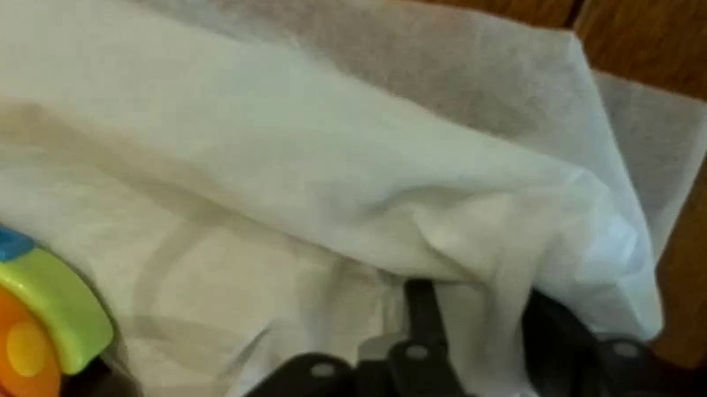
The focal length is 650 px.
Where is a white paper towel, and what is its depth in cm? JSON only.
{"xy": [272, 145], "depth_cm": 15.5}
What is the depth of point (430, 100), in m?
0.16
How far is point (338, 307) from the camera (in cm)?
17.2
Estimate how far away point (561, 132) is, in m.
0.15
